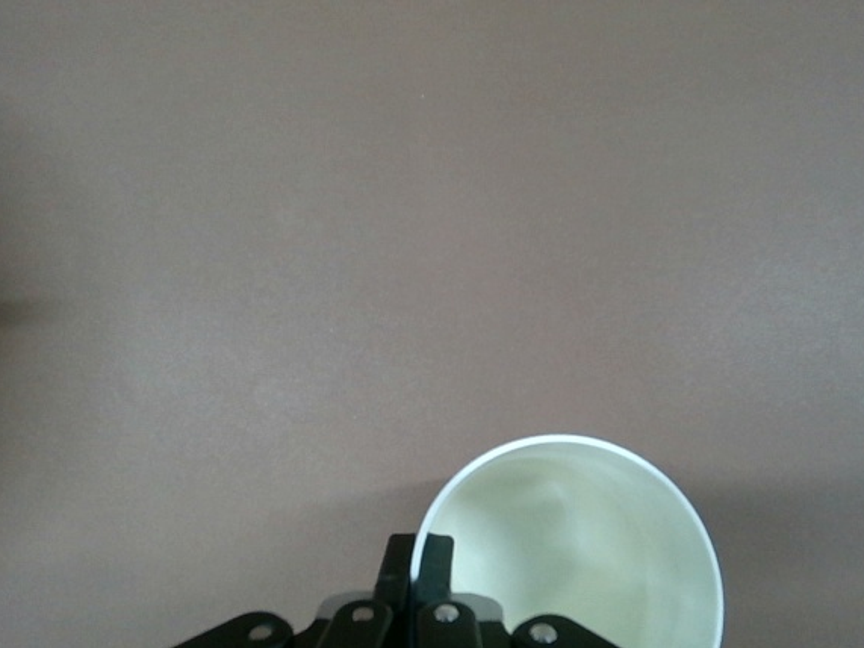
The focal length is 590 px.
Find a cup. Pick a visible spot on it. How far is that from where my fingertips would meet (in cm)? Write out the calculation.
Where the fingertips would meet: pixel (418, 591), depth ≈ 16.4 cm
Cup: pixel (566, 526), depth ≈ 20.9 cm
Ahead = object depth − fingertip depth = 20.9 − 16.4 = 4.5 cm
Right of the fingertips ≈ 5.0 cm
Down from the fingertips ≈ -0.7 cm
Straight-line distance = √(ahead² + right² + down²) = √(4.5² + 5.0² + (-0.7)²) = 6.8 cm
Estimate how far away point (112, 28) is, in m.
0.27
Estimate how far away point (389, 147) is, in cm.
25.6
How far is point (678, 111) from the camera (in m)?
0.25
